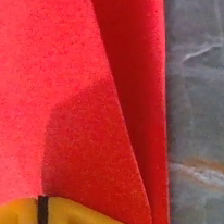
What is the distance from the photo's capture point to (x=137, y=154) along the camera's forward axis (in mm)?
75

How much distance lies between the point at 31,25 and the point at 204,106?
36 millimetres

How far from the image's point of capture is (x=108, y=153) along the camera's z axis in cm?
7.9

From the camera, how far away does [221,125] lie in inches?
2.62

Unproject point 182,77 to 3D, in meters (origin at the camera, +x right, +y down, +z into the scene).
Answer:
(0.011, -0.005, 0.068)

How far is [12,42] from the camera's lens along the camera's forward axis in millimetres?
87

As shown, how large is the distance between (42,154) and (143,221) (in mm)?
25

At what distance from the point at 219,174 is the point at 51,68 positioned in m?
0.035

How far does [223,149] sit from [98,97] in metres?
0.022

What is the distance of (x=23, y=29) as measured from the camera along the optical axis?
83mm

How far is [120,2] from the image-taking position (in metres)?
0.068

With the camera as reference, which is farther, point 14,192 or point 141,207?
point 14,192

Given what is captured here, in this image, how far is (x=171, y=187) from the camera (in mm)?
76

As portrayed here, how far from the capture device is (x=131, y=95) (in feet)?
0.238

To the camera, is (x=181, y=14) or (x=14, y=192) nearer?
(x=181, y=14)

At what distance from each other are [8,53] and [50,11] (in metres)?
0.018

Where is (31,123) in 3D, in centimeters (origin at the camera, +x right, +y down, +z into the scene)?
(-1.7, 0.2, 9.0)

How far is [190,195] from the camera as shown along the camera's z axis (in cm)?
7.4

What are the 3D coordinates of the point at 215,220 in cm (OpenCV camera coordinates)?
(1.6, 1.7, 7.2)
